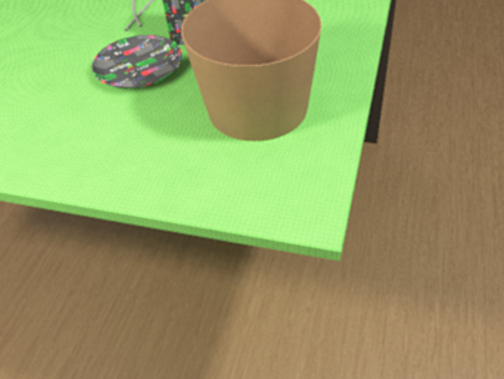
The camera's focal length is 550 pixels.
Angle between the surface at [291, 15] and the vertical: 7°
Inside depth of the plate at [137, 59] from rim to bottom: 19 mm
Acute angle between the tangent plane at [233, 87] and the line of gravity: 7°
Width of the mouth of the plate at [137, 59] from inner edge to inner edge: 195 mm
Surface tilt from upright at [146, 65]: 90°
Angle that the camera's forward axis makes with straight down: 42°
